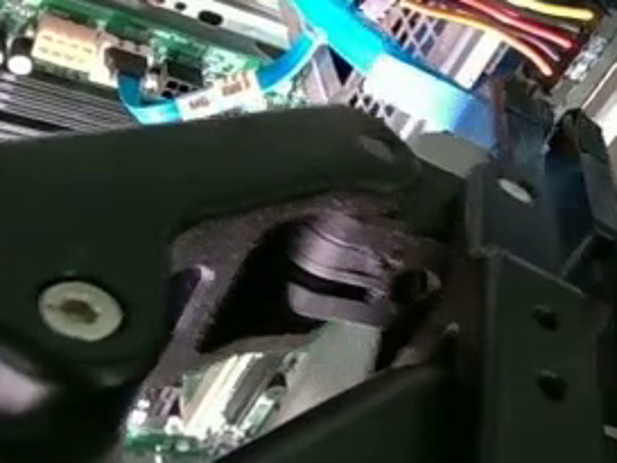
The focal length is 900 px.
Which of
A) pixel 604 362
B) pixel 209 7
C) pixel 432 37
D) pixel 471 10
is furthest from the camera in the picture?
pixel 209 7

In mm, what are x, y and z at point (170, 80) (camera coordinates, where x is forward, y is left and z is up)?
(338, 49, 55)

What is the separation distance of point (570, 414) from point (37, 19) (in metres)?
0.277

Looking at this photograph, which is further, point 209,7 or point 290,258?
point 209,7

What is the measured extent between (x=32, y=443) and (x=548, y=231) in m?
0.066

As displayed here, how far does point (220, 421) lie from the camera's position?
0.481 m

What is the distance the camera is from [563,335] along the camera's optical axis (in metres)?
0.089

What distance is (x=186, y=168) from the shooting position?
0.308 feet

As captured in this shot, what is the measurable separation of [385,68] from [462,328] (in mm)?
69

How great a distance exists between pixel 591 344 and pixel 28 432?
0.053 meters

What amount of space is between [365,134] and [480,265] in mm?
25

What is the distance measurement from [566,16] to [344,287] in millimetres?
98

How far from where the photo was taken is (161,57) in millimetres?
335

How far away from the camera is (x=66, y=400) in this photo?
71 millimetres

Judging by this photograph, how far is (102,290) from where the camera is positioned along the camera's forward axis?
7.7 cm

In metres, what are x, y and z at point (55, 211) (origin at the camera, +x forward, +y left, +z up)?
(0.082, 0.021, 0.002)

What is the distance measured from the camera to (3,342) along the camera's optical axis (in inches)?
2.74

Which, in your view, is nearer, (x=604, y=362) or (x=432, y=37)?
(x=604, y=362)

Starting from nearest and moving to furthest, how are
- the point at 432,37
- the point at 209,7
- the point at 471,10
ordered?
the point at 471,10, the point at 432,37, the point at 209,7

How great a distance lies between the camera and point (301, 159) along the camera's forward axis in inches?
4.05

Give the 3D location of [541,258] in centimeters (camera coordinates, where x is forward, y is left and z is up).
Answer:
(10.6, -2.8, -0.3)

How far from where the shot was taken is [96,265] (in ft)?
0.258
